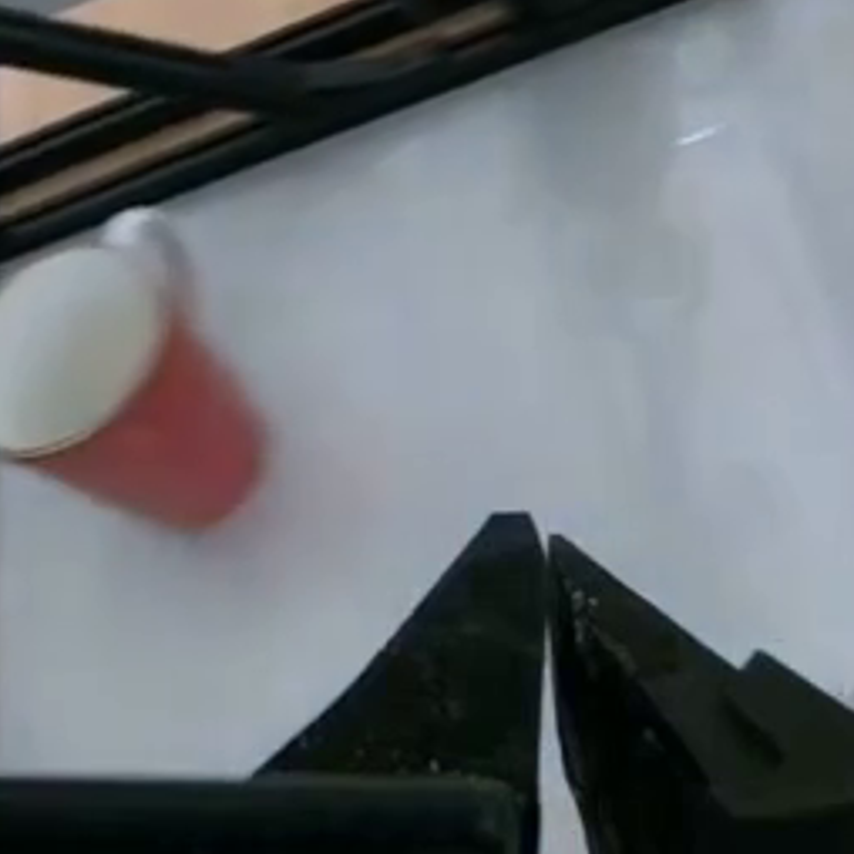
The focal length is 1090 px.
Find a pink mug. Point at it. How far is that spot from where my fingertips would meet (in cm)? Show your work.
Where the fingertips would meet: pixel (524, 553), depth ≈ 10.9 cm
Pink mug: pixel (102, 398), depth ≈ 40.6 cm
Ahead = object depth − fingertip depth = 40.6 − 10.9 = 29.7 cm
Right of the fingertips ≈ -12.8 cm
Down from the fingertips ≈ -0.7 cm
Straight-line distance = √(ahead² + right² + down²) = √(29.7² + (-12.8)² + (-0.7)²) = 32.3 cm
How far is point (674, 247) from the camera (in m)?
0.498
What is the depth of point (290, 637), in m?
0.473
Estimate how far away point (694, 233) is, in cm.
49.8
